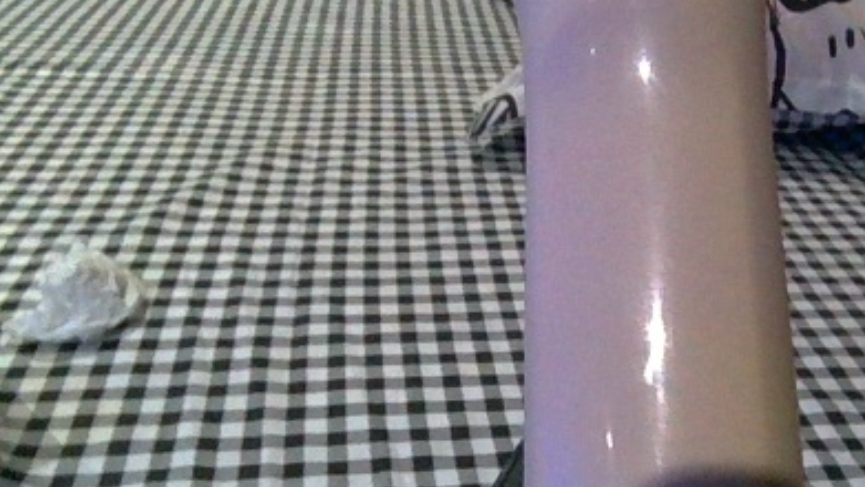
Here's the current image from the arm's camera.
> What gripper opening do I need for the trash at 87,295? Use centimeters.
From the image, the width of the trash at 87,295 is estimated at 4.8 cm.
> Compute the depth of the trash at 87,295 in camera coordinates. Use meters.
From the viewpoint of this photo, the trash at 87,295 is 0.501 m away.
